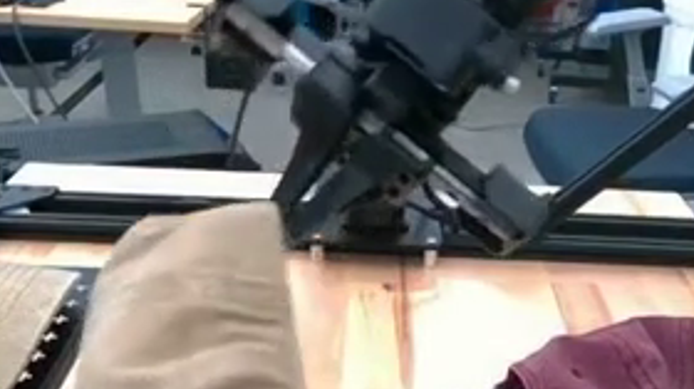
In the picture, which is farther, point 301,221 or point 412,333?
point 412,333

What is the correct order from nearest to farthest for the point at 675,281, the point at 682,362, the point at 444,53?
the point at 444,53 < the point at 682,362 < the point at 675,281

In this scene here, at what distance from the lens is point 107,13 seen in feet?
6.997

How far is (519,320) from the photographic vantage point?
0.687m

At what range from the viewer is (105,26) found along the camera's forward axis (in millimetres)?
2104

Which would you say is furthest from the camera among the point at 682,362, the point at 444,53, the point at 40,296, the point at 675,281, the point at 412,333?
the point at 675,281

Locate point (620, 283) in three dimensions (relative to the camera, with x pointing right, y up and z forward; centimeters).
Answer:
(26.5, -8.6, 75.3)

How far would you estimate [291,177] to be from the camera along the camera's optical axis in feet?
1.207

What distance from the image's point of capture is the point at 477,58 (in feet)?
1.091

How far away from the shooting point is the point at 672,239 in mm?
810

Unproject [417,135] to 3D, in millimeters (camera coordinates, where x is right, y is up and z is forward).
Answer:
(33, 26, 368)

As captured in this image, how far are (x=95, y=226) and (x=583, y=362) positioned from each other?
1.611 ft

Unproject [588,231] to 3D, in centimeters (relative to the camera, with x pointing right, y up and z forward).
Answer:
(25.1, -3.8, 81.8)

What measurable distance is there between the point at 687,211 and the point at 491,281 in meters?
0.290

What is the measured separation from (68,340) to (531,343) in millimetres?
389

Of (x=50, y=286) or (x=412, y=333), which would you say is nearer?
(x=50, y=286)

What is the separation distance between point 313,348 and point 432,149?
0.315 metres

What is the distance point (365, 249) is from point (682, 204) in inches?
15.29

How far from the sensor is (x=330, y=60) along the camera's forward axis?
0.370 meters

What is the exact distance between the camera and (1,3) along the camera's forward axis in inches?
84.90

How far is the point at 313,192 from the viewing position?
1.229 ft

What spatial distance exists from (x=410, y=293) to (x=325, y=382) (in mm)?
155

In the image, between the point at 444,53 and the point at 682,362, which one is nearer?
the point at 444,53
